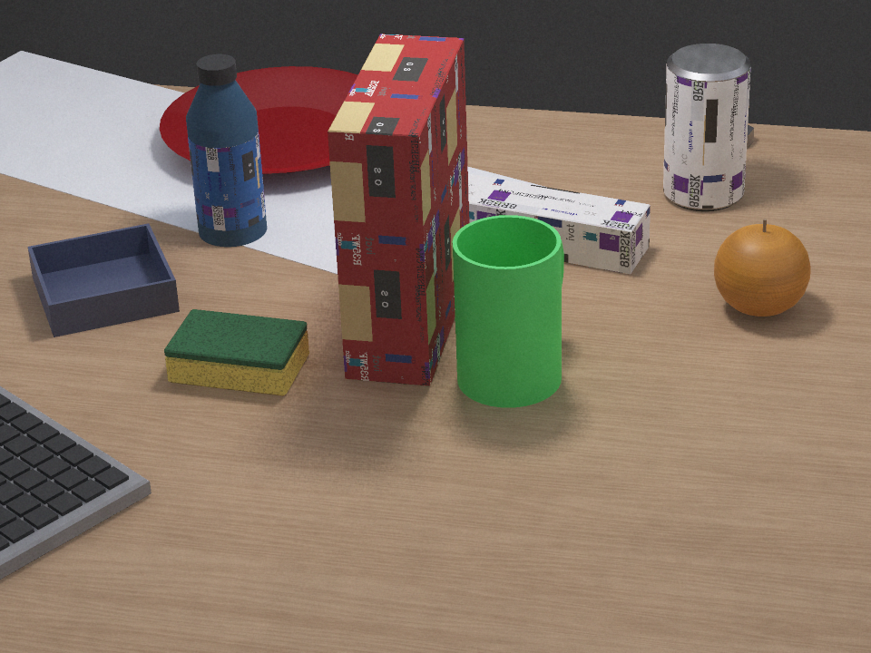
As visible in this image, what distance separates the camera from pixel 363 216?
137.7cm

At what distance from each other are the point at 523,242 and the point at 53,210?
46.1 cm

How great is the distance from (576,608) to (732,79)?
52.5 cm

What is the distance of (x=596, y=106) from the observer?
213.5 centimetres

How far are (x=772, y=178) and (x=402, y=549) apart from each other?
1.864ft

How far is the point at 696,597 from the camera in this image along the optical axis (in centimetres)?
123.7

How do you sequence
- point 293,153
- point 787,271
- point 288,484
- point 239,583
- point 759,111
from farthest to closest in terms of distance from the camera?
point 759,111 > point 293,153 > point 787,271 > point 288,484 > point 239,583

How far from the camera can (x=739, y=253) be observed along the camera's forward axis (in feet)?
4.837

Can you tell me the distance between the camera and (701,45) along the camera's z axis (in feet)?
5.333

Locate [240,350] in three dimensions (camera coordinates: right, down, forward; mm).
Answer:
(-138, 17, 1439)

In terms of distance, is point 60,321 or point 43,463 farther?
point 60,321

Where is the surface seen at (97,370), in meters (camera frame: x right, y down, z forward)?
(-0.246, 0.032, 1.476)

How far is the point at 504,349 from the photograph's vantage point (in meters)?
1.392

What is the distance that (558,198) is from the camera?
1591 mm

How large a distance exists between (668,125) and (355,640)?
0.588 metres

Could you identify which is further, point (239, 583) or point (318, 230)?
point (318, 230)

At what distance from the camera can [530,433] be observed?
1.390m
